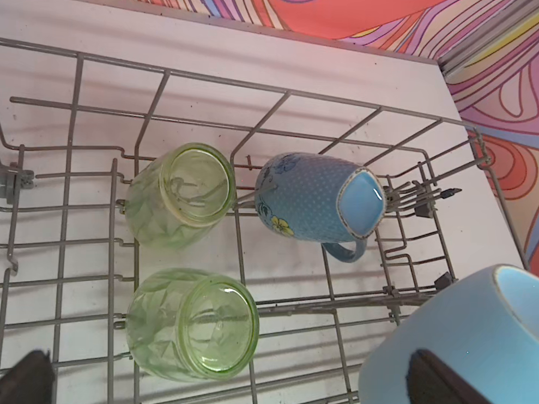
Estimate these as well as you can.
### In the picture, is moving to the plain light-blue mug at (489, 369) from the centre a move towards or away from the left edge?
away from

### Taking the top-left corner as the origin, which would have the minimum y pixel coordinate, the patterned blue mug at (316, 197) or the plain light-blue mug at (489, 369)?
the patterned blue mug

### To slide the plain light-blue mug at (489, 369) away from the patterned blue mug at (316, 197), which way do I push it, right or left, from the camera's view?
right

### Suppose a haze effect is added that grows stronger toward the bottom of the picture; which of the plain light-blue mug at (489, 369) or the patterned blue mug at (316, 197) looks hazier?
the plain light-blue mug

